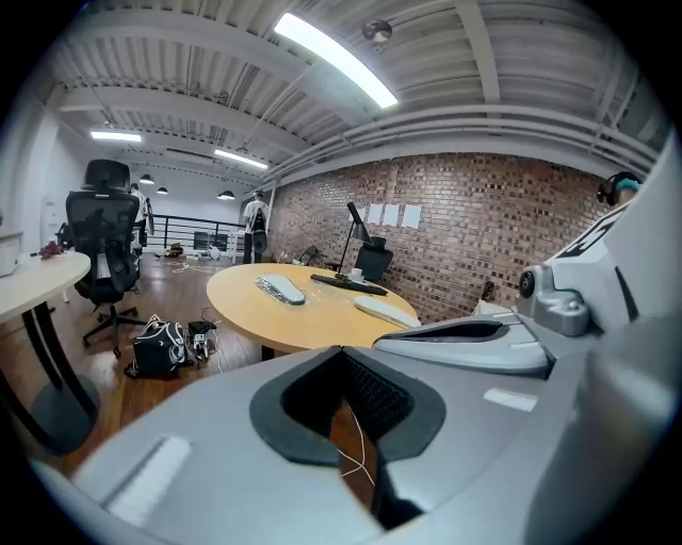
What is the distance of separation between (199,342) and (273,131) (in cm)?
357.7

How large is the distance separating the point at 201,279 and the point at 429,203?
3.653m

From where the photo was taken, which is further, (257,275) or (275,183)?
(275,183)

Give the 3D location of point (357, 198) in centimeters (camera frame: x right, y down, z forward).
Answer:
(30.6, -119.9, 254.1)

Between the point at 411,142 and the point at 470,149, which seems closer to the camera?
the point at 470,149

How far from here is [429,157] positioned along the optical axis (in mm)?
1694

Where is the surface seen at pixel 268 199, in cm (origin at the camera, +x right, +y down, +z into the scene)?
(-253.7, -252.2, 519.3)

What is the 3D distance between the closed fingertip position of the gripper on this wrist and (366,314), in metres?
0.512

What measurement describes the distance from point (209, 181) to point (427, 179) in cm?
590.7

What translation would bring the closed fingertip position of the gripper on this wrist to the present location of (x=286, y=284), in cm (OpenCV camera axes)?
(-22.6, 0.7, 53.1)

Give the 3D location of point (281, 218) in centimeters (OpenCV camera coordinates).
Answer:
(-167.6, -150.6, 443.5)

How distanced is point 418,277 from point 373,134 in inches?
82.66

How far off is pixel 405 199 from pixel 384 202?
12.94 inches

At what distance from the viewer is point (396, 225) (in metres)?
2.062

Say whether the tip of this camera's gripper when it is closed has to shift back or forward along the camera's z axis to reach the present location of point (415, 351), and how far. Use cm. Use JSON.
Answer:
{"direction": "back", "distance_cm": 3.0}

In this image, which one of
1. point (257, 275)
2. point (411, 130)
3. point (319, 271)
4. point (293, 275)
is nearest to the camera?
point (257, 275)

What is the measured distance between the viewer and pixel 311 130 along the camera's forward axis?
8.286 feet

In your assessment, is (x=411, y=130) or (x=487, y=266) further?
(x=411, y=130)

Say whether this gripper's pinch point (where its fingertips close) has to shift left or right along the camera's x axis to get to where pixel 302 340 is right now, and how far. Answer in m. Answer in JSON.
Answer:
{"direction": "left", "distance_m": 0.100}

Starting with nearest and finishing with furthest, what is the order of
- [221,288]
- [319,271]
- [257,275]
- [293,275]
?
[221,288]
[257,275]
[293,275]
[319,271]

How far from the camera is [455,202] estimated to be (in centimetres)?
153.1

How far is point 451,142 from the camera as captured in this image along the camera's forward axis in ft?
4.828

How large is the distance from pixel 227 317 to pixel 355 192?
270.4cm

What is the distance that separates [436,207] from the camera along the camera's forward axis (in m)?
1.693

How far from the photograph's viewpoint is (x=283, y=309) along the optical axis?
19.92 inches

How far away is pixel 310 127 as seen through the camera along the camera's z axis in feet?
7.966

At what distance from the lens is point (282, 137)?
2579 millimetres
